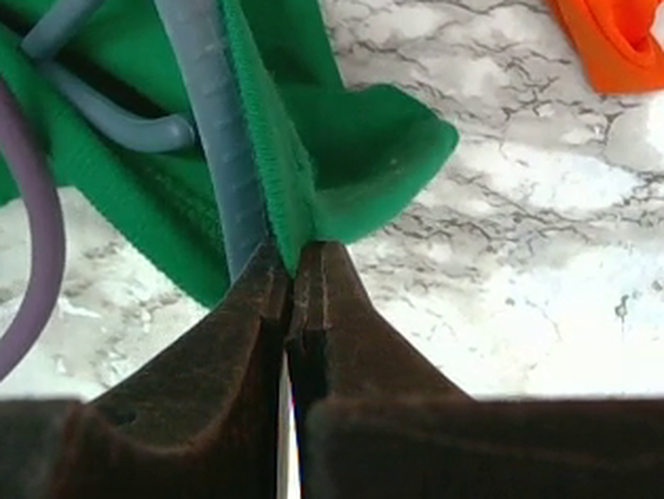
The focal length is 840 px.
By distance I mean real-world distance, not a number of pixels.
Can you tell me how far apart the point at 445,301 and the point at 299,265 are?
0.228m

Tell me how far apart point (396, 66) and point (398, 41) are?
0.034ft

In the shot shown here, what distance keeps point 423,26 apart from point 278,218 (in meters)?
0.218

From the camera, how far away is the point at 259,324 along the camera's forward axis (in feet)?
0.333

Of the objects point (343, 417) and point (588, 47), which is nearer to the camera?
point (343, 417)

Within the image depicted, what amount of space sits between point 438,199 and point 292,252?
8.57 inches

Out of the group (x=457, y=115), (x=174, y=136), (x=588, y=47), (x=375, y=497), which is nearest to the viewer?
(x=375, y=497)

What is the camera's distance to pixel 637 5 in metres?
0.277

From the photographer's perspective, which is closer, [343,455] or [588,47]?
[343,455]

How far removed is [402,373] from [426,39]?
261 millimetres

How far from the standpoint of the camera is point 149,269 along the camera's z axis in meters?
0.353

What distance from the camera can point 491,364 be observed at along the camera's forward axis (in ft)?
1.165

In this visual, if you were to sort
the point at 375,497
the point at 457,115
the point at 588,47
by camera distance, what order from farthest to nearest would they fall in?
the point at 457,115 → the point at 588,47 → the point at 375,497

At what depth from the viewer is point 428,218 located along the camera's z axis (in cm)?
34.3

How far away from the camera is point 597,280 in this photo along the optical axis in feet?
1.134

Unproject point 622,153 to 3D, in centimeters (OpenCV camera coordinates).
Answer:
(11.8, -3.9, 33.5)

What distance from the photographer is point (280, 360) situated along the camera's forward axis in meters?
0.092

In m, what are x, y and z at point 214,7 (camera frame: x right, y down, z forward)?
(-0.018, -0.037, 0.123)

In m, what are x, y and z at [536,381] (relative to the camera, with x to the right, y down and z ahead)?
(0.085, 0.054, 0.356)

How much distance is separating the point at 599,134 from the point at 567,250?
1.94 inches

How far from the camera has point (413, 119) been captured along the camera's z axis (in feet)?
0.977

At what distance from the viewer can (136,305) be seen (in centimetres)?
35.6

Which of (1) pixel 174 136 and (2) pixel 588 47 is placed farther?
(2) pixel 588 47
